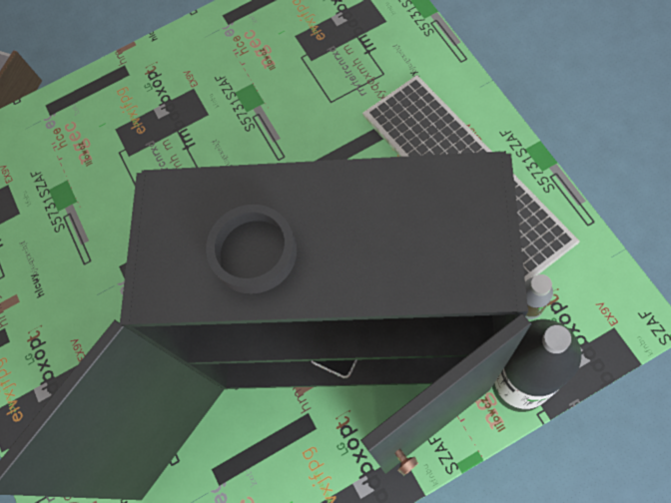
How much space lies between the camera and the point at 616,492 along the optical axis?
1.708 m

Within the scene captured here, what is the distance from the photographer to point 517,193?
3.871 feet

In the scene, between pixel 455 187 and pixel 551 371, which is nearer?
pixel 455 187

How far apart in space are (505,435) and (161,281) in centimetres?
60.2

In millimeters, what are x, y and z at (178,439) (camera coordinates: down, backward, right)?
(293, -1071, -245)

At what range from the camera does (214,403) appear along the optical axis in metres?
1.125

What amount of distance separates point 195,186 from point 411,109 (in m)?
0.589

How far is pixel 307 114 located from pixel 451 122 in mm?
273

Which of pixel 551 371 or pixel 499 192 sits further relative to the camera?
pixel 551 371

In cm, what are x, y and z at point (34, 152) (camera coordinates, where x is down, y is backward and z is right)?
(-19.3, -133.7, -58.3)

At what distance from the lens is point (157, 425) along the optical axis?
38.14 inches

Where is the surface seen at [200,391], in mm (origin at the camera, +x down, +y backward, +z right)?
(212, -1039, -205)

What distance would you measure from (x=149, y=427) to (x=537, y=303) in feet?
1.951

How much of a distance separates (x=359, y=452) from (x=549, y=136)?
1354 millimetres

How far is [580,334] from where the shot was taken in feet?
3.607

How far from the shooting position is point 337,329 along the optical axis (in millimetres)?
924

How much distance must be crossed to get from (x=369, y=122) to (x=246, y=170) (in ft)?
1.732

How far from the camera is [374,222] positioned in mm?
752

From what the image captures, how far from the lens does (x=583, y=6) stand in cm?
223.1

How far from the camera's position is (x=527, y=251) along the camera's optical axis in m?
1.140
